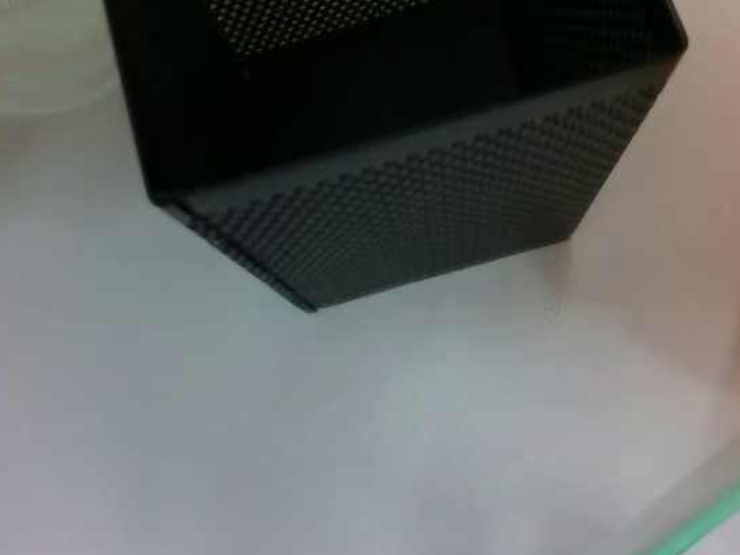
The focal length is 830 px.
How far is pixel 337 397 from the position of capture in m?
0.21

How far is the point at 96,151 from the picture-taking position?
0.23 m

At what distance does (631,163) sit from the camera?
215 mm

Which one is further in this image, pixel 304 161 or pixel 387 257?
pixel 387 257

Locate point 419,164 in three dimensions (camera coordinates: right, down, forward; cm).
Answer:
(0.7, -1.7, 12.4)

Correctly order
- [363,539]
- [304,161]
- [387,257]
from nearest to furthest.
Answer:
[304,161]
[387,257]
[363,539]

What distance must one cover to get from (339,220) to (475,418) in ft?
0.28

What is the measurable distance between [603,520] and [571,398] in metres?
0.03

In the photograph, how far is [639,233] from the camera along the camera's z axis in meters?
0.21

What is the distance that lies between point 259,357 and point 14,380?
0.07 metres

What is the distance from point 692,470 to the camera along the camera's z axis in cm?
19.9

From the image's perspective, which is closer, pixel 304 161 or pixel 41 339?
pixel 304 161

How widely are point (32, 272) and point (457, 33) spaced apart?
132 millimetres

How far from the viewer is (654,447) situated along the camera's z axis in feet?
0.66

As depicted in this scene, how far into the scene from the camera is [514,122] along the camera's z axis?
0.12 meters

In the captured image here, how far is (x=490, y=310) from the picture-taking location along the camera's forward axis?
0.21 m

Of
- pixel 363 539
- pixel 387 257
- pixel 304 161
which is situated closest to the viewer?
pixel 304 161

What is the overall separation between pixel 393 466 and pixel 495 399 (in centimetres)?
3.0

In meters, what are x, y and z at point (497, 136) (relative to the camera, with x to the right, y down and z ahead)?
(0.018, -0.021, 0.120)

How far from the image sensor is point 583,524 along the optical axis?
0.20 metres

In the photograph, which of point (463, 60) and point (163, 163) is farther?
point (463, 60)

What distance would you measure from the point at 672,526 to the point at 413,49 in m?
0.14

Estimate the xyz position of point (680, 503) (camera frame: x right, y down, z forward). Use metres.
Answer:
(0.073, 0.053, 0.198)
